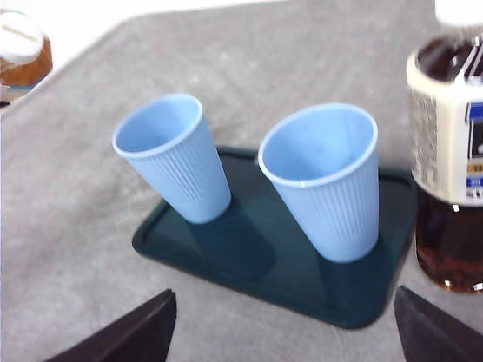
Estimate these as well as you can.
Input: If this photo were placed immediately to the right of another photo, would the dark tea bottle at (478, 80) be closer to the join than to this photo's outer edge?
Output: No
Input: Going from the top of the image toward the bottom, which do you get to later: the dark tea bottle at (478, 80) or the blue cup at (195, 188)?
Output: The blue cup
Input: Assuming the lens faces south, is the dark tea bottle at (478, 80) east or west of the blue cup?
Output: West
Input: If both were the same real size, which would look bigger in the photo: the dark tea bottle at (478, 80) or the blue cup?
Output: The dark tea bottle
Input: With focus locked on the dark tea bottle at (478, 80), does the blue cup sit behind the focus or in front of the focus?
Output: Behind the focus
